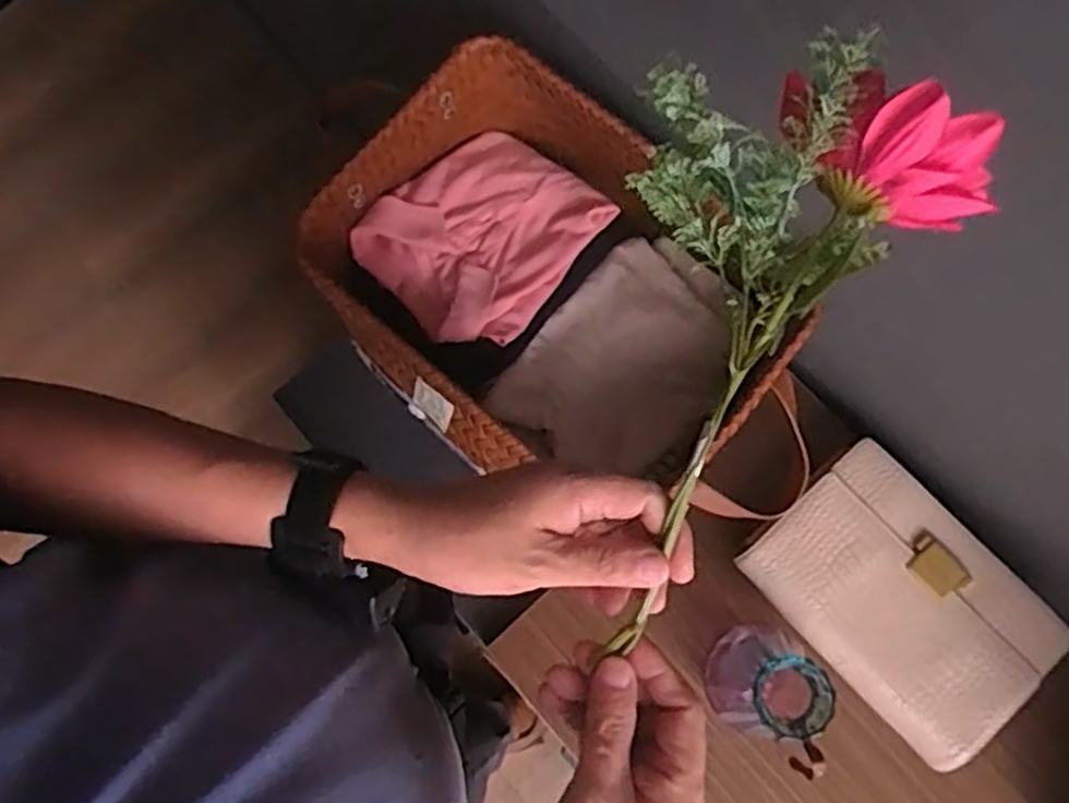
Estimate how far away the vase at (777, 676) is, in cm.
64.1
